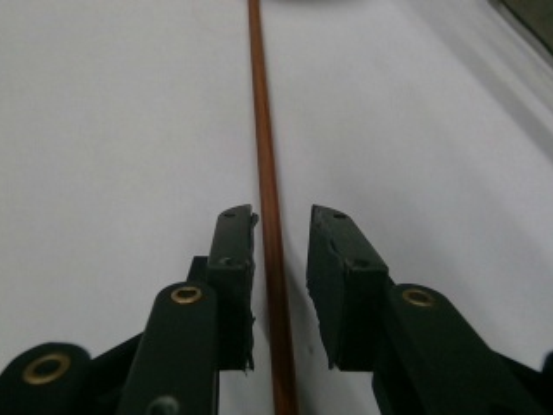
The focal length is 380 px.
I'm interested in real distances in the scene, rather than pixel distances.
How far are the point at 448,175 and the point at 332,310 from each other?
8.5cm

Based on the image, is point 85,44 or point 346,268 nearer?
point 346,268

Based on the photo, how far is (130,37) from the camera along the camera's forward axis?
0.155 meters

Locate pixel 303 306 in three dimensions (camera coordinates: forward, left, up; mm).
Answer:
(116, -8, -30)

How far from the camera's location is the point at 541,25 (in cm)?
15.8

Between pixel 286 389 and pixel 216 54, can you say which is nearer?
pixel 286 389

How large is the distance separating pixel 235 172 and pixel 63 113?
7.3 cm

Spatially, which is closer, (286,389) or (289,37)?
(286,389)

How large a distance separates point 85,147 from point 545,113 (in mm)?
172

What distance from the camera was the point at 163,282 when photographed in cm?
11.6

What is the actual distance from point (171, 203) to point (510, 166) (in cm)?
11.9

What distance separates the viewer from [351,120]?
0.144m

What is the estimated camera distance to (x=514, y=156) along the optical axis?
5.55 inches

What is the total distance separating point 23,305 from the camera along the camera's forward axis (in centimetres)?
11.1

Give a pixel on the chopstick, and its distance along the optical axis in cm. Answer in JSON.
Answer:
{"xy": [266, 197], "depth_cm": 12.9}

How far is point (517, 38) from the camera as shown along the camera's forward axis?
0.538 ft

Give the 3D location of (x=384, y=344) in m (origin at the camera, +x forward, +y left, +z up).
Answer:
(0.068, -0.019, -0.024)

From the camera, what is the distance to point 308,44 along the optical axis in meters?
0.157
